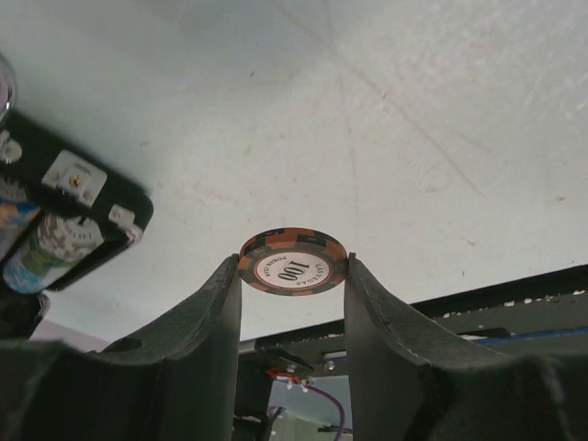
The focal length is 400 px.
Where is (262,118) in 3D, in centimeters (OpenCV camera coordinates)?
(-1.6, -5.0, 19.5)

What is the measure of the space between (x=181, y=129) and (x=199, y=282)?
0.207 metres

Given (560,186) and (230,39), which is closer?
(230,39)

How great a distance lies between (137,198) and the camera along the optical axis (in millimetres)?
255

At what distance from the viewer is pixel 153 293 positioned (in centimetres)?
43.7

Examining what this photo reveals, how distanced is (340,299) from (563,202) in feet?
0.654

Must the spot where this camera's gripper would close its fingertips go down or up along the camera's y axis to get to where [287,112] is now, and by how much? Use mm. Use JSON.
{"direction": "up", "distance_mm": 68}

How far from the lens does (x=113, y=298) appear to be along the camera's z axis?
477mm

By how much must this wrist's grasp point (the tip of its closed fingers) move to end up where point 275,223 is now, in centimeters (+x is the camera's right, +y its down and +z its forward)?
(-1.3, -1.5, 12.4)

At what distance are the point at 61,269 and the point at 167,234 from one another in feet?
0.267

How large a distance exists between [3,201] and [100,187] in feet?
0.171

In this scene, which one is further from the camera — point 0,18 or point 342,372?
point 342,372

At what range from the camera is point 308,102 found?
18.2 cm

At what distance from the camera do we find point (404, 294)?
32.5 cm

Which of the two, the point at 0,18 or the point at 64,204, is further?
the point at 64,204

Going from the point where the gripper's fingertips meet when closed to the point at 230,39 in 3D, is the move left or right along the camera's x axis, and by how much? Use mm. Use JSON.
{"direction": "left", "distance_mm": 27}

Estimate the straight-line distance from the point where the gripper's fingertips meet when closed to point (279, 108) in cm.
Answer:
8.0

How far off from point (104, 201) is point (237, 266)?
143 mm

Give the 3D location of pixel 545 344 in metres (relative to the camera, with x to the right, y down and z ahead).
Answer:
(0.217, 0.107, 0.336)

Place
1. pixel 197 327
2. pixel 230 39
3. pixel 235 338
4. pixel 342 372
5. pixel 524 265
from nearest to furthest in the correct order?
1. pixel 197 327
2. pixel 235 338
3. pixel 230 39
4. pixel 524 265
5. pixel 342 372

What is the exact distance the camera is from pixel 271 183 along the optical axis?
0.236 metres

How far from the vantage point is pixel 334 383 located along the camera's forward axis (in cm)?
62.1

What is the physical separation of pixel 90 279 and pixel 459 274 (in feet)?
1.242

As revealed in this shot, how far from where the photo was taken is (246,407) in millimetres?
538

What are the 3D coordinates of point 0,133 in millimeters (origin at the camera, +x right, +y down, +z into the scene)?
(-152, -45, 204)

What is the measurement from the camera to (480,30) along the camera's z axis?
0.140 meters

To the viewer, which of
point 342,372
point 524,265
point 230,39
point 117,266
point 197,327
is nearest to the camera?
point 197,327
